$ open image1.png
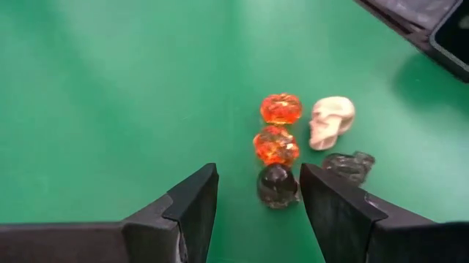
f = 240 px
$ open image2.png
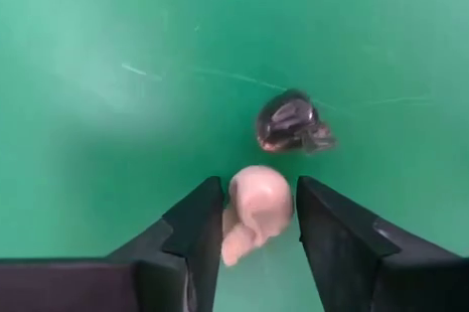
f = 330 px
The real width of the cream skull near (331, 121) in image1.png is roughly 2.2 centimeters.
